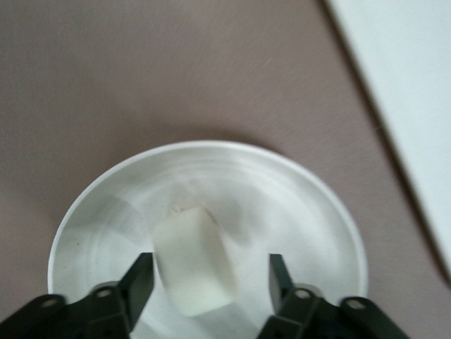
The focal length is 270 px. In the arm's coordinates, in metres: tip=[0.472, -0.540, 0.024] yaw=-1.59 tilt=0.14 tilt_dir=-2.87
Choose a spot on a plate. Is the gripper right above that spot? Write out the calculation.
Plate: pixel (270, 206)
Going straight down, the gripper lands at: (210, 276)
Gap right in the image ≈ 0.040 m
Gap up in the image ≈ 0.035 m
Image right, in the arm's axes = (cos(yaw), sin(yaw)) = (cos(-1.59), sin(-1.59)) = (-0.019, -1.000)
Image up, in the arm's axes = (-sin(yaw), cos(yaw)) = (1.000, -0.019)
Move = gap right × image right + gap up × image up = 0.040 × (-0.019, -1.000) + 0.035 × (1.000, -0.019) = (0.034, -0.041) m
Target = tip + move = (0.472, -0.540) + (0.034, -0.041) = (0.506, -0.581) m
Length of the move = √(0.034² + (-0.041)²) = 0.053 m
Lined up (within 0.02 m)? 0.053 ≥ 0.02, so no
